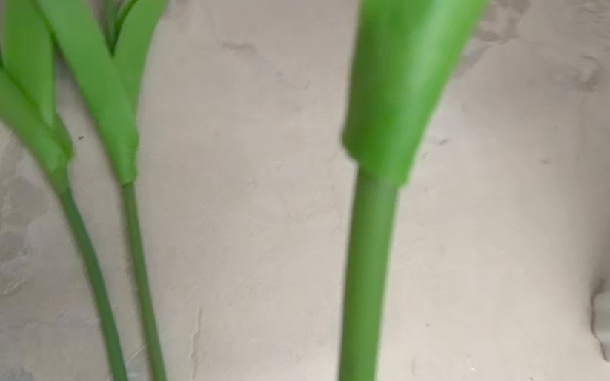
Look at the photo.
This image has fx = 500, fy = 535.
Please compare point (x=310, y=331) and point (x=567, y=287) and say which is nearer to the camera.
Point (x=310, y=331)
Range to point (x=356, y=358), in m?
About 0.06 m
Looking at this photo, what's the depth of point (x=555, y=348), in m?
About 0.26 m
